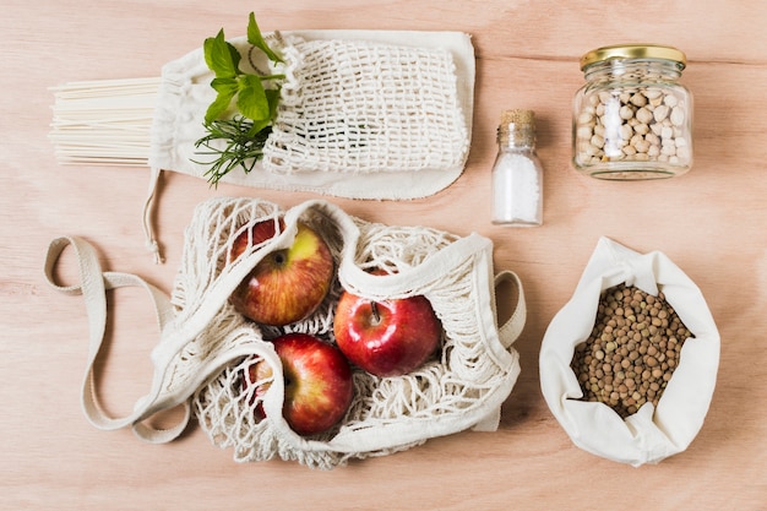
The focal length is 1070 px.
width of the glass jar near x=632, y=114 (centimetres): 8
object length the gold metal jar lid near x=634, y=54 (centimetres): 7
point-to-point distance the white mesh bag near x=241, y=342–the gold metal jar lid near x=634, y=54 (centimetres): 34
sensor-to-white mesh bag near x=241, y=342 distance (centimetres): 76
